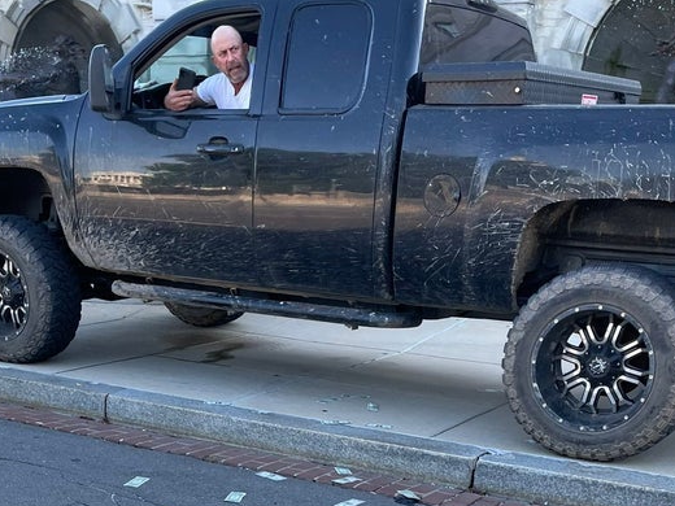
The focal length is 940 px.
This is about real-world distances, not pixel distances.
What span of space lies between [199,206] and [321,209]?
2.56 ft

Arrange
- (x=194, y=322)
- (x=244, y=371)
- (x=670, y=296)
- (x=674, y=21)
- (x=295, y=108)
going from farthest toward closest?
(x=674, y=21), (x=194, y=322), (x=244, y=371), (x=295, y=108), (x=670, y=296)

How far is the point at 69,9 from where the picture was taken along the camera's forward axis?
16.3m

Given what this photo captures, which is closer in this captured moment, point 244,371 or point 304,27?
point 304,27

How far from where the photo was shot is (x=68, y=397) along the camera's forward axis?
5477 mm

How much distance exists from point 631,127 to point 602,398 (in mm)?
1271

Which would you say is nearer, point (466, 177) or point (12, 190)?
point (466, 177)

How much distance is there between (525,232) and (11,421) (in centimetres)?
306

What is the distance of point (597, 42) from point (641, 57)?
651 mm

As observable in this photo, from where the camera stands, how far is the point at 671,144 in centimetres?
419

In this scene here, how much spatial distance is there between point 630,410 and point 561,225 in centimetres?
101

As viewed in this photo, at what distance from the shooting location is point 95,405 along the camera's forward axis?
5.37 m

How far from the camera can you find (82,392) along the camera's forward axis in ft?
17.8

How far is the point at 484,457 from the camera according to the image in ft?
14.6

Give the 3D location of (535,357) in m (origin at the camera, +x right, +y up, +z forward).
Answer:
(0.93, -0.50, 4.49)

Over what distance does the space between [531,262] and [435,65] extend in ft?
3.62

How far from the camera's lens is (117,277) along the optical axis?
20.5 ft

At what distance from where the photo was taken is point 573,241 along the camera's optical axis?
483 centimetres

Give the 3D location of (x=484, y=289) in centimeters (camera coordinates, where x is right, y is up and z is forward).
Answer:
(72, -18, 466)

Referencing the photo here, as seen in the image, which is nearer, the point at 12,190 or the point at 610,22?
the point at 12,190

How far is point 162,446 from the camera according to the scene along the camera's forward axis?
16.1 ft

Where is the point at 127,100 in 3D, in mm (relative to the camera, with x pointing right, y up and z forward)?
(-1253, 910, 5601)

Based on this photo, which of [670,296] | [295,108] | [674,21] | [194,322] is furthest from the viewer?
[674,21]
